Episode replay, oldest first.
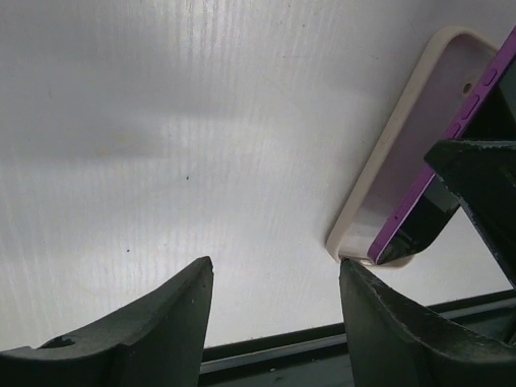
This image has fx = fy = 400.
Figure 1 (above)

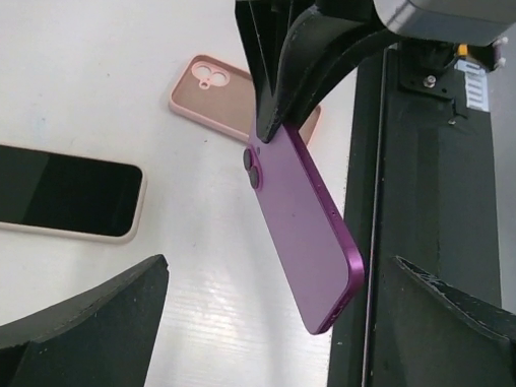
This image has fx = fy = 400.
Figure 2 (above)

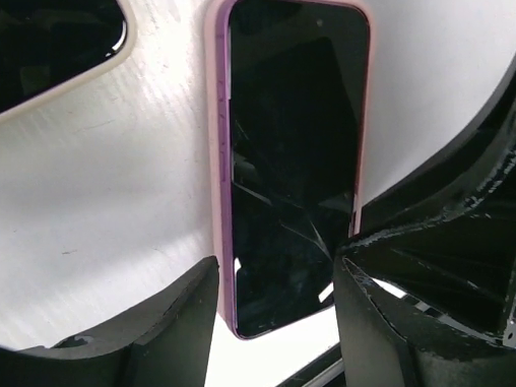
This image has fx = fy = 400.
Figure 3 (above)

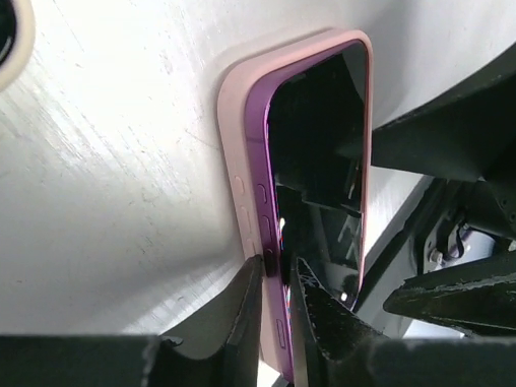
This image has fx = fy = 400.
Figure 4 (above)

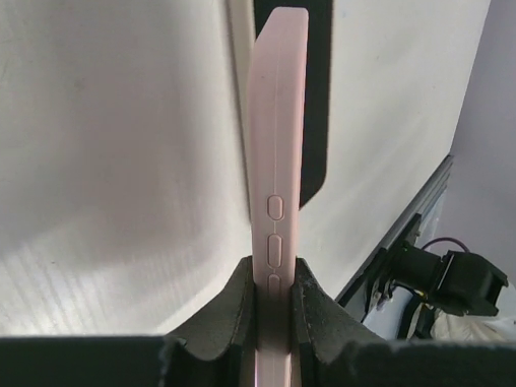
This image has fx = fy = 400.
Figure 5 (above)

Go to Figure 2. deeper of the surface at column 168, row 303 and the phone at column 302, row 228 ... the surface at column 168, row 303
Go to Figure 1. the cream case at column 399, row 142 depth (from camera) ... 9.0 inches
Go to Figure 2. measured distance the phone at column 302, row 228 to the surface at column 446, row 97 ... 13.4 inches
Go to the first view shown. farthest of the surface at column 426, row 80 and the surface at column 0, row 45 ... the surface at column 426, row 80
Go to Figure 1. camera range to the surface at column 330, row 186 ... 9.0 inches
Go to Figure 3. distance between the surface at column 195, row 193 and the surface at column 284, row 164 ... 1.6 inches
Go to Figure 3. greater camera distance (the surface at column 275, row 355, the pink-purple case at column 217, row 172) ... the surface at column 275, row 355
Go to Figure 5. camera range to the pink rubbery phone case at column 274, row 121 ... 3.5 inches
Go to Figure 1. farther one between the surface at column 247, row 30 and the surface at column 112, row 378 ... the surface at column 247, row 30
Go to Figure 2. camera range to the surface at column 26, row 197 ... 13.7 inches
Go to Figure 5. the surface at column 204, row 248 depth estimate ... 8.6 inches
